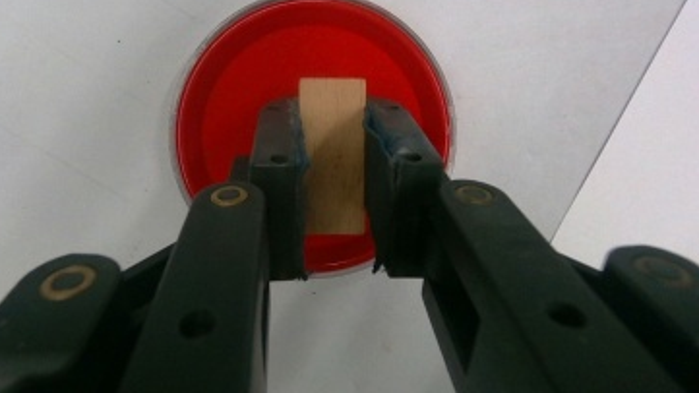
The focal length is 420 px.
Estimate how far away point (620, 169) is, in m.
0.131
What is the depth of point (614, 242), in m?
0.133
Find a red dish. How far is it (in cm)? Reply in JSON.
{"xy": [314, 33], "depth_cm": 11.7}
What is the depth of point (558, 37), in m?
0.128
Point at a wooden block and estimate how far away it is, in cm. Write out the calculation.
Position in the image: (332, 97)
Edge pixels: (332, 80), (332, 233)
Size in the image = 233 - 80 = 153 px
Actual size ≈ 3.8 cm
Depth = focal length · actual size / size in the image = 420 · 3.8 / 153 = 10.4 cm
